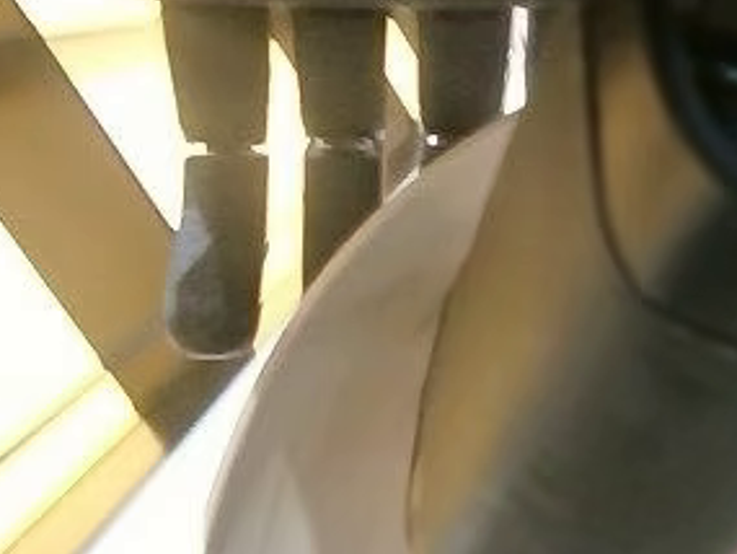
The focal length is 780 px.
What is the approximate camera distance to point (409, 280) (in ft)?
0.402

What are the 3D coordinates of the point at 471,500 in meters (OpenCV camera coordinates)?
(0.011, 0.023, 0.082)

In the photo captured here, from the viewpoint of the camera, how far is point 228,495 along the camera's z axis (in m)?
0.110

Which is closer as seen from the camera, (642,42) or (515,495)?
(642,42)

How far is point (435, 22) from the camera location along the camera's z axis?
105 mm

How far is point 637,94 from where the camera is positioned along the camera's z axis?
0.170 ft

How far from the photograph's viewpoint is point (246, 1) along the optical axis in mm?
79

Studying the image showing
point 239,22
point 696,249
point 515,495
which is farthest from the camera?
point 239,22

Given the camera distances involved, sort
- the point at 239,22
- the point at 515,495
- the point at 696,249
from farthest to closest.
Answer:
1. the point at 239,22
2. the point at 515,495
3. the point at 696,249

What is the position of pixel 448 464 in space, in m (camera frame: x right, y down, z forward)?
(0.009, 0.021, 0.087)

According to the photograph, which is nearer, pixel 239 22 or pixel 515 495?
pixel 515 495

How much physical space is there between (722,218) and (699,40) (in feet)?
0.043

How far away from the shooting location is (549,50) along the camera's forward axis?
68mm

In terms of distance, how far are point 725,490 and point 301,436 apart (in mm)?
67

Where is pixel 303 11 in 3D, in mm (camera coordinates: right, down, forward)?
(-9, -38, 113)

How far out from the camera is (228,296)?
5.27 inches

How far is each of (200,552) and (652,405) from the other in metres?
0.069

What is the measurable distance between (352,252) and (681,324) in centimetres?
6.4

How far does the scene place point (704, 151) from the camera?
0.047 meters

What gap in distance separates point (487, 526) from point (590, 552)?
0.035ft

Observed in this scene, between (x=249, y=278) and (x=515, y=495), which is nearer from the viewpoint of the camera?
(x=515, y=495)

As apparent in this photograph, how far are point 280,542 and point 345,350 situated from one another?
29 mm

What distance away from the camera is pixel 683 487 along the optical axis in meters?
0.066
